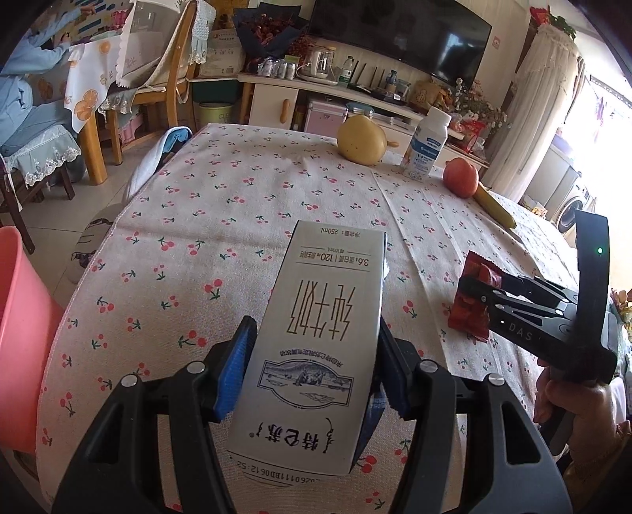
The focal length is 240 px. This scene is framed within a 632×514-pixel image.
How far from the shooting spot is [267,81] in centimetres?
101.2

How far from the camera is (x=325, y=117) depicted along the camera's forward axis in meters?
1.17

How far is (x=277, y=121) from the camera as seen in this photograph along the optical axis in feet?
3.95

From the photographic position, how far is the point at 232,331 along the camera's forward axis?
0.15m

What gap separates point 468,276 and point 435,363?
135 millimetres

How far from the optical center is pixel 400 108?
116.6 cm

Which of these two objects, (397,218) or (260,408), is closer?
(260,408)

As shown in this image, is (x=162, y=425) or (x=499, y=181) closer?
(x=162, y=425)

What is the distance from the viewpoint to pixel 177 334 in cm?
13.4

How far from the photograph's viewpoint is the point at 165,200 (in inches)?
8.49

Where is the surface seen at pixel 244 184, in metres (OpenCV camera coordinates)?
(-0.077, -0.085, 0.261)

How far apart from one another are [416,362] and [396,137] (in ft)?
4.97

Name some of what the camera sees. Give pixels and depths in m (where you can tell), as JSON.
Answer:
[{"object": "pink bin", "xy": [20, 316]}, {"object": "white milk carton", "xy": [316, 316], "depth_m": 0.102}, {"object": "wrapper", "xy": [468, 316], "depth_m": 0.173}, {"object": "cherry-print tablecloth", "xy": [205, 245], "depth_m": 0.189}]

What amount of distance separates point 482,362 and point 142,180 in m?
0.41

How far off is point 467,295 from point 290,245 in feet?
0.51

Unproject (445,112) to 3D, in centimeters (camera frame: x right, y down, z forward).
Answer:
(91.0, -99.4, 124.8)

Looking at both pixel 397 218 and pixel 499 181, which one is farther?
pixel 499 181

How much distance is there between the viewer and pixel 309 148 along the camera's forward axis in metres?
0.37
